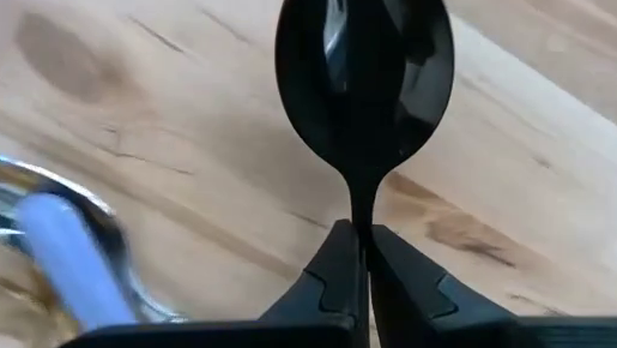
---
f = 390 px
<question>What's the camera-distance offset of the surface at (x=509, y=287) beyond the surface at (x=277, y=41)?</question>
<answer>0.032 m</answer>
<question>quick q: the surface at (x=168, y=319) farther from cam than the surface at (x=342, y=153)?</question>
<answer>Yes</answer>
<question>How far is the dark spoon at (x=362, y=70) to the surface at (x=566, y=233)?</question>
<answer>0.085 m</answer>
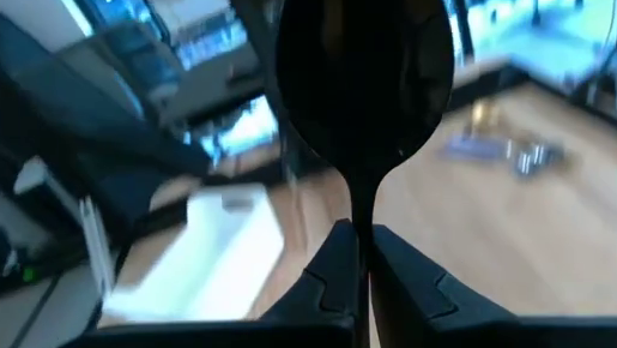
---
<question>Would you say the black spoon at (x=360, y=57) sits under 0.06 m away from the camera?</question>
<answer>No</answer>
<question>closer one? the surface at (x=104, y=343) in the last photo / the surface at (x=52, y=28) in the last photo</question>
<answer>The surface at (x=104, y=343) in the last photo</answer>
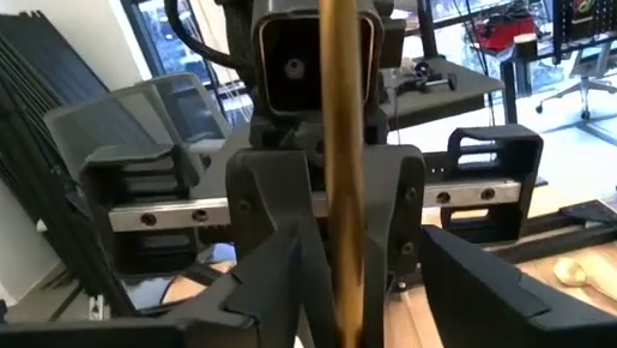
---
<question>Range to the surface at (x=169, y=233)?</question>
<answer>0.173 m</answer>
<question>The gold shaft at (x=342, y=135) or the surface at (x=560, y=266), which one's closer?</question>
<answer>The gold shaft at (x=342, y=135)</answer>
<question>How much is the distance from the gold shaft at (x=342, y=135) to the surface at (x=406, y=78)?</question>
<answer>0.978 m</answer>
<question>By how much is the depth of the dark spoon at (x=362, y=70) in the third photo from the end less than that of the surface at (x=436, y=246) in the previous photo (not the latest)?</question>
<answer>0.337 m</answer>
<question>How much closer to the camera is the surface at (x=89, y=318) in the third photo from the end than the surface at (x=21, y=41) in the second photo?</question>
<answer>2.607 m</answer>
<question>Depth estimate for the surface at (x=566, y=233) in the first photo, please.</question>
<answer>0.117 m</answer>
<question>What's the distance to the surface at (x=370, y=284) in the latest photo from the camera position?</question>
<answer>0.112 m</answer>
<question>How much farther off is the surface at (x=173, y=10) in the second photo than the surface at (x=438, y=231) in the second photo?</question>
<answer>2.427 m</answer>
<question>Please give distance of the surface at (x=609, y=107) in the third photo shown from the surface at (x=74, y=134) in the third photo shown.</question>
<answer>3.498 m</answer>
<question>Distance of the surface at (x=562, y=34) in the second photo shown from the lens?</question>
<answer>2.567 m</answer>
